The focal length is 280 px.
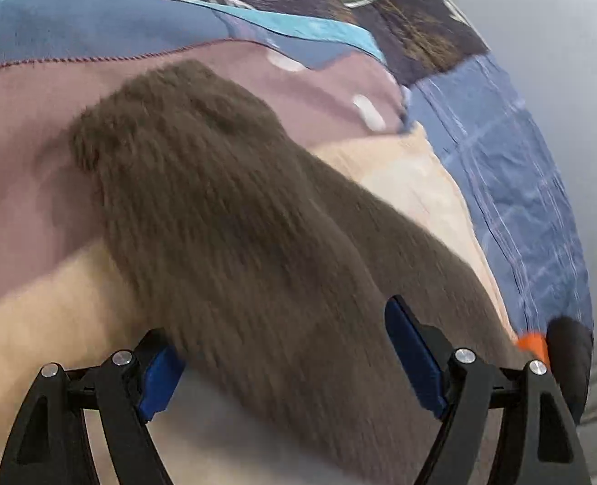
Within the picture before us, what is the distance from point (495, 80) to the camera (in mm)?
706

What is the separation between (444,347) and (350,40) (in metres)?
0.506

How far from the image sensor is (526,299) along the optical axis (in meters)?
0.813

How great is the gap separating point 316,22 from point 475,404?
0.491 meters

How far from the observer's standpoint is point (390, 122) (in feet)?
1.541

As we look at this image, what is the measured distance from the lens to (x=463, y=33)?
683 mm

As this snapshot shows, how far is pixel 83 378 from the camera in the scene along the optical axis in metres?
0.058

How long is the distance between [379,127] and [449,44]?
700 millimetres

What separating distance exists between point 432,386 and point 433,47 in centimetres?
105.8

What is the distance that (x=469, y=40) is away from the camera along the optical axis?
0.686 meters

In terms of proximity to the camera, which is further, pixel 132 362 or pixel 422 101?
pixel 422 101

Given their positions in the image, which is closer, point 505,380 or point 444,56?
point 505,380

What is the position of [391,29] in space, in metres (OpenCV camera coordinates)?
(0.334, -0.737, 0.730)

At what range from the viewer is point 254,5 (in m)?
0.259

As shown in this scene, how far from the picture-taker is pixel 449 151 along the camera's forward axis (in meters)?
0.732

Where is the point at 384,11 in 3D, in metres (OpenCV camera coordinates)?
(0.316, -0.825, 0.715)

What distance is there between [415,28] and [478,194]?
631 mm

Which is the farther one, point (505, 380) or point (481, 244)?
point (481, 244)

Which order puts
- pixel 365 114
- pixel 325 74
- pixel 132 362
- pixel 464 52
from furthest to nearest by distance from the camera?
pixel 464 52
pixel 365 114
pixel 325 74
pixel 132 362

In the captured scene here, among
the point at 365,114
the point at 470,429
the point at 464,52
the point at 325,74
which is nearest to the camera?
the point at 470,429

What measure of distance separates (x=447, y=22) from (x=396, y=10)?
205 mm

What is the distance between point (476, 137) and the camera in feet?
2.458

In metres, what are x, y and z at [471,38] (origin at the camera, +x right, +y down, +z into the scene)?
(0.659, -0.747, 0.682)
